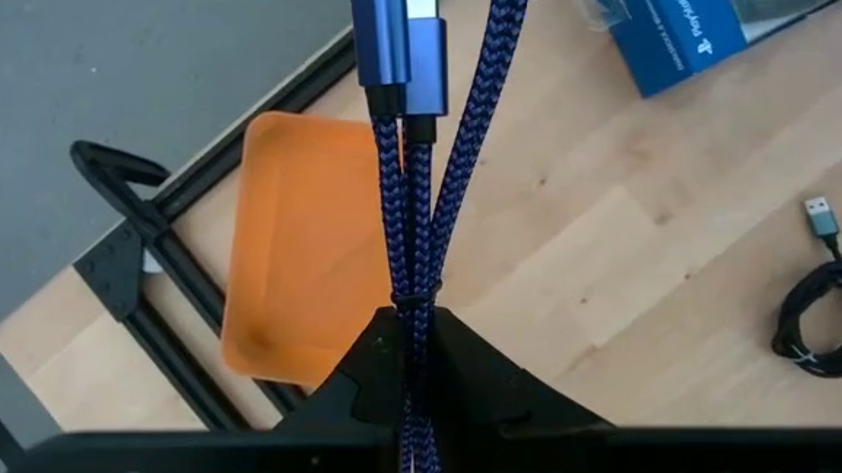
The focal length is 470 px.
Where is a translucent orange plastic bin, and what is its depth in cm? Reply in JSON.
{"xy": [305, 250], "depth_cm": 39.1}
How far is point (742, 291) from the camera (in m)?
0.370
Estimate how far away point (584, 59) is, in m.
0.371
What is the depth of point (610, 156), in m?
0.372
